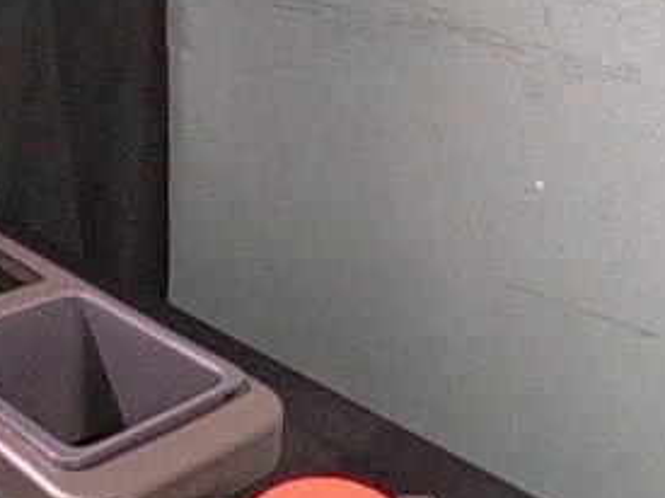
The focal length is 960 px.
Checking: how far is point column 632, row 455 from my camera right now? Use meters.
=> approximately 0.769 m
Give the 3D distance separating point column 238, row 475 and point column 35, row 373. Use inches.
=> approximately 2.9 in
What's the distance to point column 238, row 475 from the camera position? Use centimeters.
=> approximately 20.6 cm
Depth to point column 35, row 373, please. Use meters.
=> approximately 0.248 m
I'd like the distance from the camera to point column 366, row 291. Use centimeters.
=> approximately 89.6 cm
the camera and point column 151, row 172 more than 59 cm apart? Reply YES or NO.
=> YES
